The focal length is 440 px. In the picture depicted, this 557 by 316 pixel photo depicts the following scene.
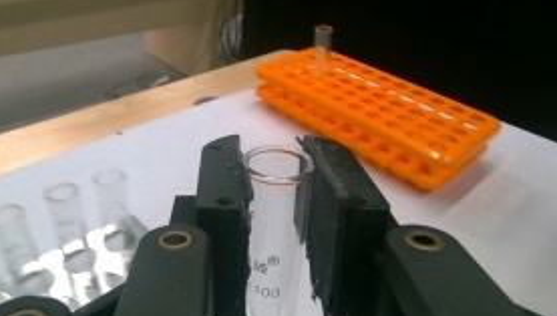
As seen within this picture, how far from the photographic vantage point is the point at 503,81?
42.65 inches

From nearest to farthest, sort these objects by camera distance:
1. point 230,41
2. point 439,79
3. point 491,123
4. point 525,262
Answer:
point 525,262 < point 491,123 < point 439,79 < point 230,41

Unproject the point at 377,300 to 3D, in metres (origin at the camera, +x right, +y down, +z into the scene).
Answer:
(0.018, 0.027, 0.083)

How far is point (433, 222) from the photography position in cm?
39.8

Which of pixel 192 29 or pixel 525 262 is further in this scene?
pixel 192 29

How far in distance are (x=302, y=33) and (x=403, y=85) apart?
1.092m

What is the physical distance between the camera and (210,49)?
76.63 inches

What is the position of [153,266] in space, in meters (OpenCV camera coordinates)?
(-0.019, 0.017, 0.065)

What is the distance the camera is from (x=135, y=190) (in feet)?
1.219

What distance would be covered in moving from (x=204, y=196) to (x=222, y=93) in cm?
52.1

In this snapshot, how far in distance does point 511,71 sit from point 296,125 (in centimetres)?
76.9

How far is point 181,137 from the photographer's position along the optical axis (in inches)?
17.86

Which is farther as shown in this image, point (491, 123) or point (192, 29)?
point (192, 29)

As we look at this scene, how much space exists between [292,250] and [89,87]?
2.066m

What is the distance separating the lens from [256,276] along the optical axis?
0.325 ft

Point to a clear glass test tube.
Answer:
(270, 228)

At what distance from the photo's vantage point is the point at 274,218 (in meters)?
0.094

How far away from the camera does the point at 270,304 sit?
0.099m
